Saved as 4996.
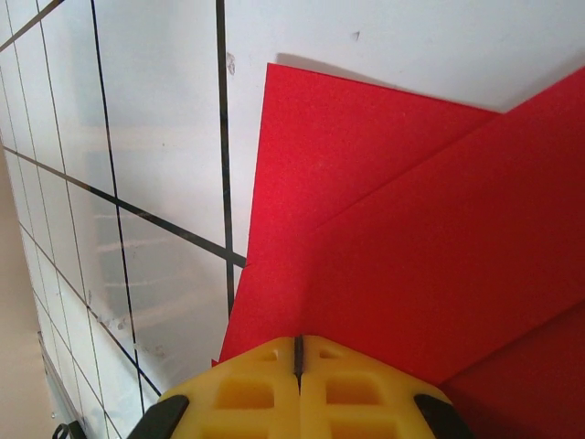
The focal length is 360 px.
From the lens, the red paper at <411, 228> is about 65 mm away.
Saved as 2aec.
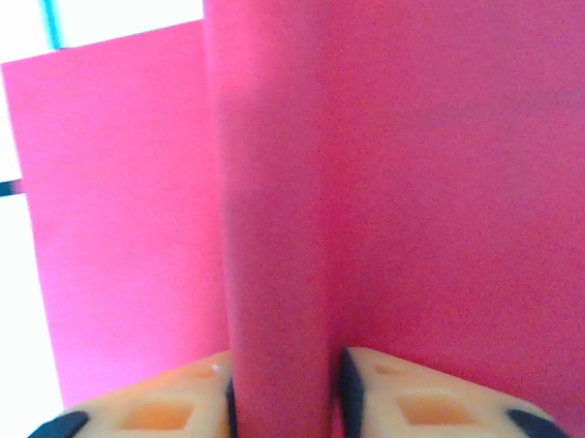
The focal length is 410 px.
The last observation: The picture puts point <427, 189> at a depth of 89 mm.
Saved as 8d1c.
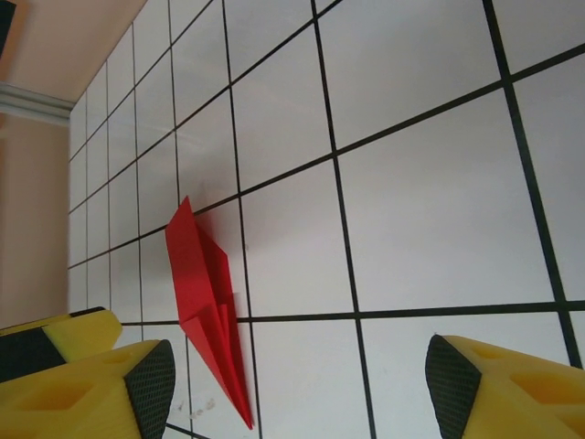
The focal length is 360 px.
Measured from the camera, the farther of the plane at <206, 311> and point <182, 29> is point <182, 29>.
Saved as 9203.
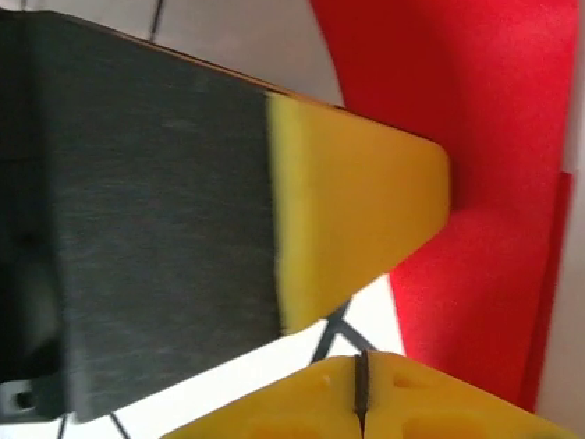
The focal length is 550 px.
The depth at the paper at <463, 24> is 97 mm.
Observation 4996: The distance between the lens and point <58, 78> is 220 mm.
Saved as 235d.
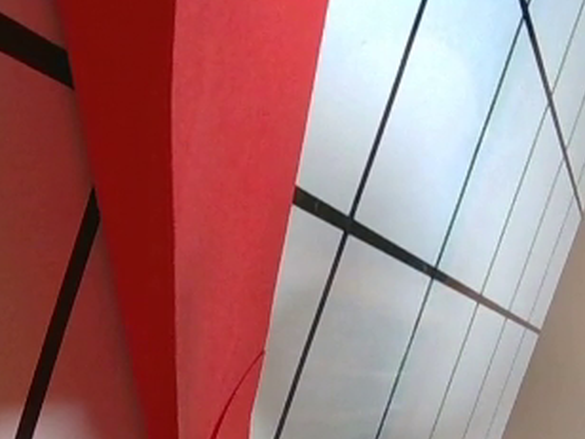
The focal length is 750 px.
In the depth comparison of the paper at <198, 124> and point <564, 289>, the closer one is the paper at <198, 124>.
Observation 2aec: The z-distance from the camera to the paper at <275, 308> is 67 mm.
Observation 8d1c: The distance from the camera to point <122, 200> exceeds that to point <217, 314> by 188 mm.
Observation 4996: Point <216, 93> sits 103 mm from the camera.
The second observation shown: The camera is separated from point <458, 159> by 87 mm.
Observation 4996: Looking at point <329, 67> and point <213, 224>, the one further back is point <213, 224>.
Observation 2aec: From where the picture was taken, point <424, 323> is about 92 mm away.
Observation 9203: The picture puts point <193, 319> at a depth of 80 mm.
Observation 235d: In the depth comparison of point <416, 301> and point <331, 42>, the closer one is point <331, 42>.
